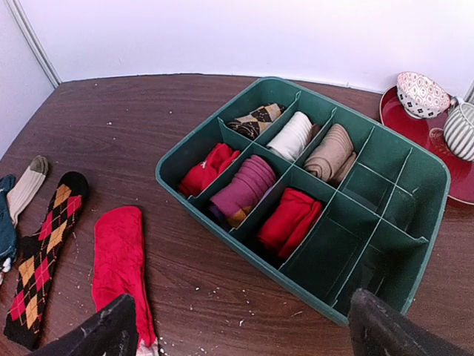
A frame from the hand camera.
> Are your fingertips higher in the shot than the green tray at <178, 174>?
no
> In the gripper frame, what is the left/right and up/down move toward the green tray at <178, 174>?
left by 3.2 inches and down by 1.3 inches
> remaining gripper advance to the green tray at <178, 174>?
approx. 8.8 inches
